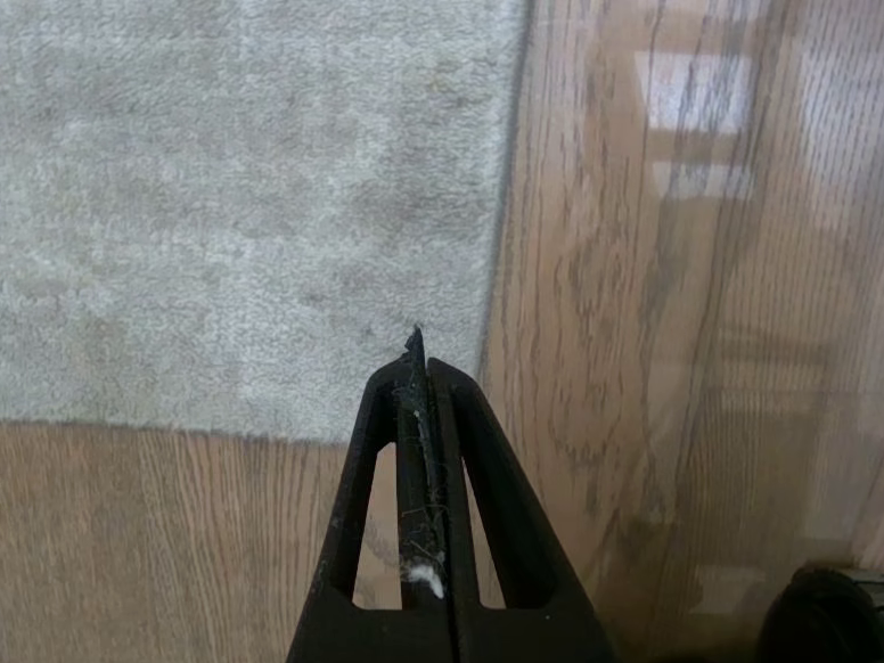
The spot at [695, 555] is 0 mm above the floor.
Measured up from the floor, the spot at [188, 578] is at 0 mm.
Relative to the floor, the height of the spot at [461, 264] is 17 mm.
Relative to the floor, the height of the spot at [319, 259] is 22 mm.
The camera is 460 mm above the floor.
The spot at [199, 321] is 17 mm above the floor.
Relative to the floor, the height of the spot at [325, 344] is 27 mm.
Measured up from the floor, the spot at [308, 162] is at 18 mm.
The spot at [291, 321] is 24 mm above the floor.
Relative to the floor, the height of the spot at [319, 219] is 20 mm.
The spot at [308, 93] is 16 mm above the floor.
